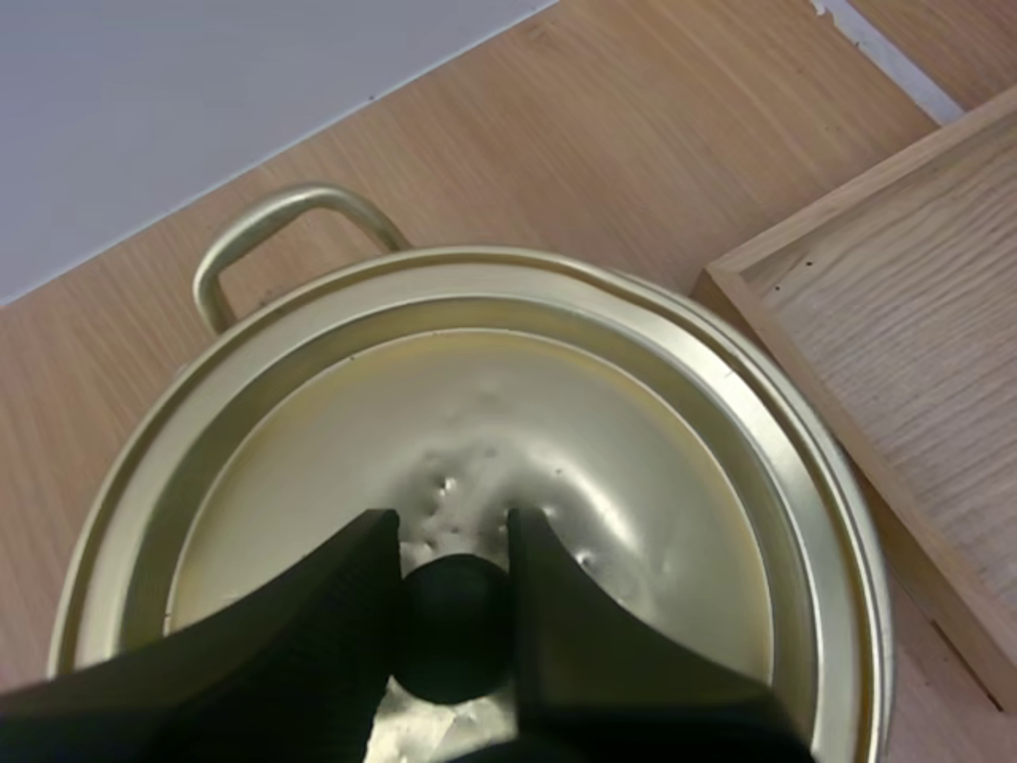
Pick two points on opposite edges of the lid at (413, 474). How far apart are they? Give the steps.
True size ≈ 16.2 cm
Opposite edges: (131, 441), (871, 528)
Size in pixels = sqrt((871 - 131)^2 + (528 - 441)^2) = 745 px
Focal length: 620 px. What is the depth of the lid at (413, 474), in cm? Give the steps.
Distance = focal length * true size / size in pixels = 620 * 16.2 / 745 = 13.5 cm
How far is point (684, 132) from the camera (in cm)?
24.9
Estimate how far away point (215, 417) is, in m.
0.14
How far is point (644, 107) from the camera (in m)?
0.25
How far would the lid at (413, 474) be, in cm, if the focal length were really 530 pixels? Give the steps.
Distance = focal length * true size / size in pixels = 530 * 16.2 / 745 = 11.5 cm
